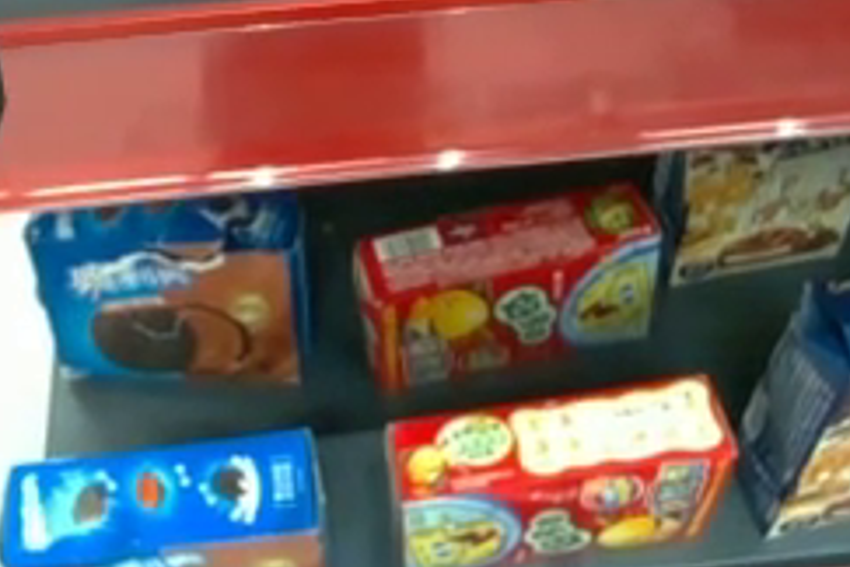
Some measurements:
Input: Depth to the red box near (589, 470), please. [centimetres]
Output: 48.2 cm
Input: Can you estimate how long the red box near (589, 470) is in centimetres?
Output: 14.6 cm
